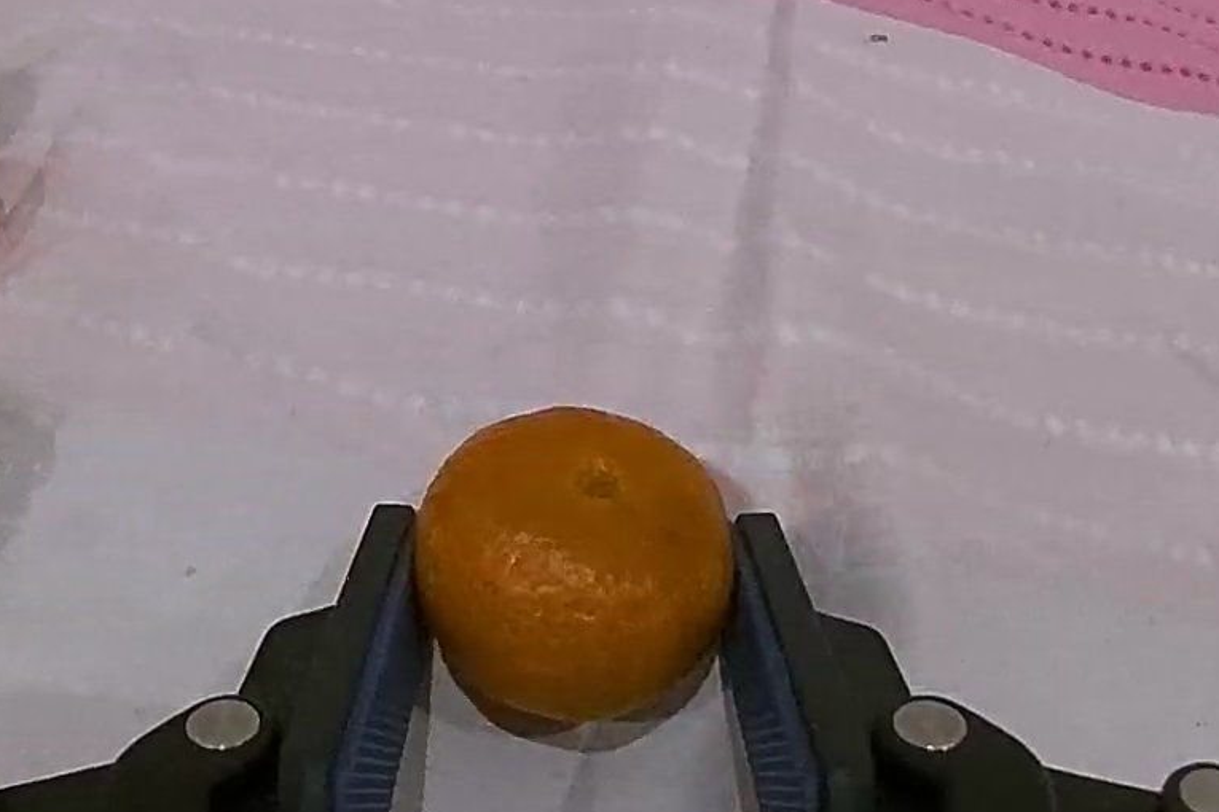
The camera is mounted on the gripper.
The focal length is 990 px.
[request] Is the orange mandarin at <572, 561>'s width bigger than 4.6 centimeters?
[reply] no
